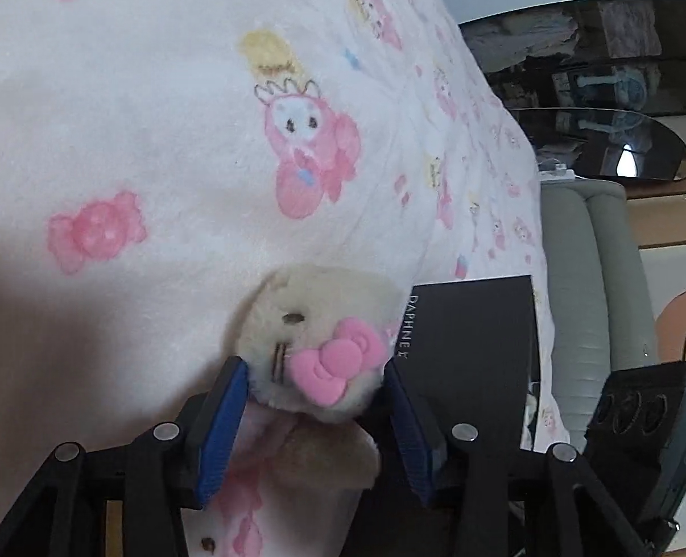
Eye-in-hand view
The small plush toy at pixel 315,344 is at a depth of 11 centimetres.
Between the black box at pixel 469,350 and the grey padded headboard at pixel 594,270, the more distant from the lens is the grey padded headboard.
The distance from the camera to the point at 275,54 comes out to 15 centimetres.
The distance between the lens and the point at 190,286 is 11 centimetres.
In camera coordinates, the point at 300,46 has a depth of 17 centimetres.
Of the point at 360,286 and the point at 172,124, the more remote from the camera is the point at 360,286.
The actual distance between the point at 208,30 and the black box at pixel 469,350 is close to 25 centimetres.
